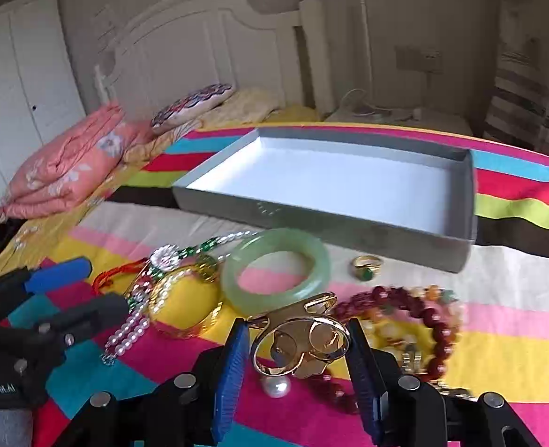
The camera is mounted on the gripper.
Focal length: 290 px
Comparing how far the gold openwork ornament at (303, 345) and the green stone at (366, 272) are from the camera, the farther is the green stone.
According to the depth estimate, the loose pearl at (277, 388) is 13 centimeters from the camera.
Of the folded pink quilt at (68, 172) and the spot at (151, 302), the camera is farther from the folded pink quilt at (68, 172).
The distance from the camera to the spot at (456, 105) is 90 centimeters.
